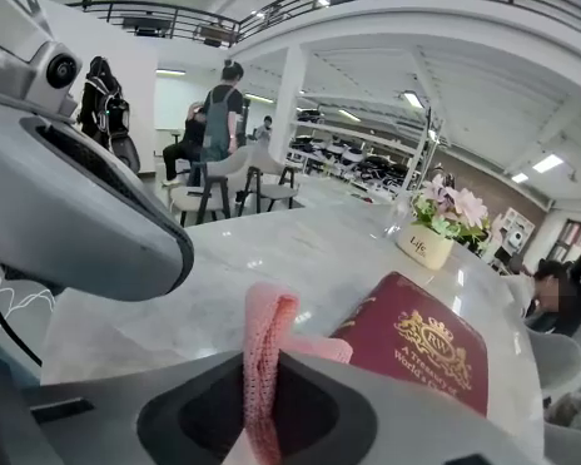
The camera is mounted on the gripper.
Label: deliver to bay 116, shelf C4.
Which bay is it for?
It should go to bay 116.
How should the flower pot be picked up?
Grip the pot gently around its sides and keep it upright, without squeezing the flowers.
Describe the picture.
A wide-angle view of a pale table with a dark red book, a pink cloth and a pot of flowers, with robot parts in front and people and chairs in a large room behind.
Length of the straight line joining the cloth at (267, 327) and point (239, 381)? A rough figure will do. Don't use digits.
three centimetres
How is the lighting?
Bright indoor lighting
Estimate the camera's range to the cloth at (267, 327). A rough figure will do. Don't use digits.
eight centimetres
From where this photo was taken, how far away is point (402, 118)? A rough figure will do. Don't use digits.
two hundred twenty-six centimetres
